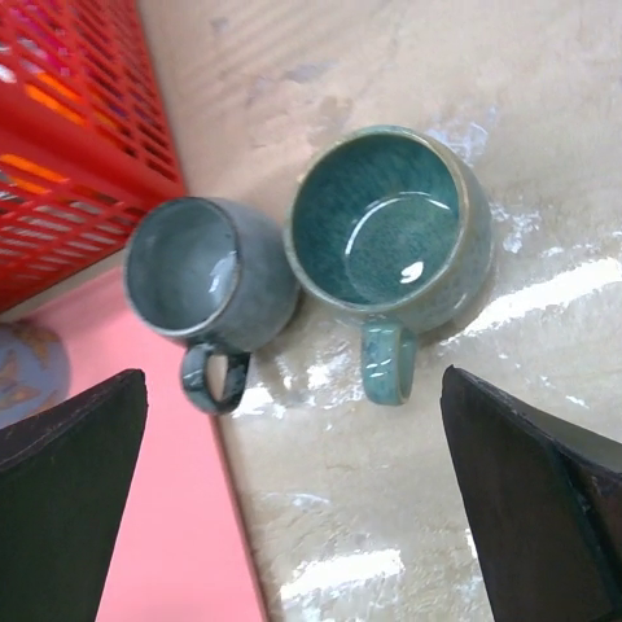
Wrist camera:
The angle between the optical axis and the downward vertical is 23°.
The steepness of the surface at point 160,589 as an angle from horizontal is 1°.
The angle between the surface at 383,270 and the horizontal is 3°.
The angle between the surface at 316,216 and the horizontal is 88°.
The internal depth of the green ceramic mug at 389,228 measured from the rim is 0.075 m.
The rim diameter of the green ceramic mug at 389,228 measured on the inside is 0.087 m.
